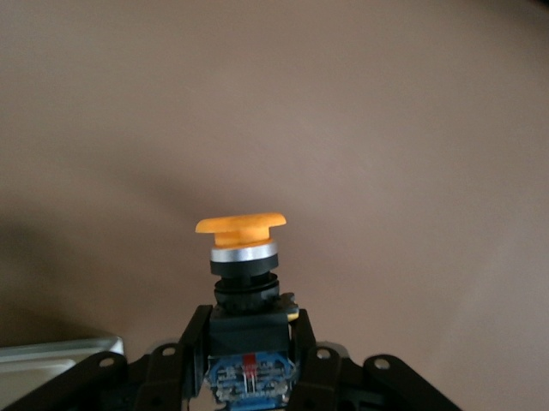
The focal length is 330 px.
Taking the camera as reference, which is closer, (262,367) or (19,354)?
(262,367)

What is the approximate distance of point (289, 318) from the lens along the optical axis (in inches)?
5.33

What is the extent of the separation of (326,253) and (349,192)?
0.083 meters

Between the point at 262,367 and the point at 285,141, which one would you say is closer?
the point at 262,367

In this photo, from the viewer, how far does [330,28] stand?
392 millimetres

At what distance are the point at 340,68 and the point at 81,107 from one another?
0.315m

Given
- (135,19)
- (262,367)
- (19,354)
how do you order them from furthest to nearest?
(19,354), (135,19), (262,367)

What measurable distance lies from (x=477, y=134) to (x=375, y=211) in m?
0.157

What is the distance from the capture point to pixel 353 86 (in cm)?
40.0

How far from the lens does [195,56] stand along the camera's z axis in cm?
39.3

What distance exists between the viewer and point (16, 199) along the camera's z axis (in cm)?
40.8

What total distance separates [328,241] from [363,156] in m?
0.114

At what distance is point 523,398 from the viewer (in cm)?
44.9

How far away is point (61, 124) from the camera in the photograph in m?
0.399

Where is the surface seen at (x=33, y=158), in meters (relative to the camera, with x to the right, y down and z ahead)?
(-0.299, -0.059, 0.403)

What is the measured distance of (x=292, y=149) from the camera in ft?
1.336

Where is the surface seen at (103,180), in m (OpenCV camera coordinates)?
(-0.214, -0.033, 0.408)

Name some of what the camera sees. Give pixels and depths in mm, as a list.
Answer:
- orange cap (242, 226): 134 mm
